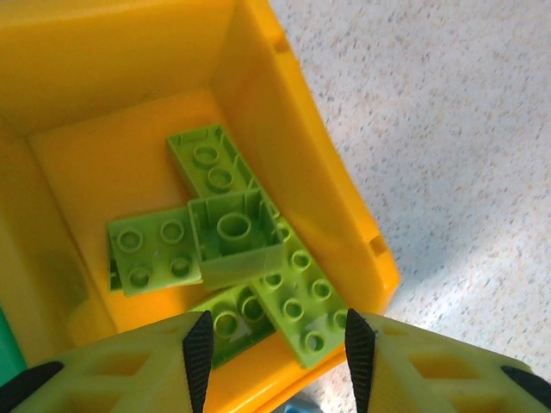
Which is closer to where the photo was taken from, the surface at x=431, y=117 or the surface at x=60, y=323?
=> the surface at x=60, y=323
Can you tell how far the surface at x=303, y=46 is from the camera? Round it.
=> roughly 23 cm
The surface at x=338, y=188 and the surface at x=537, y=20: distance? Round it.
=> roughly 33 cm
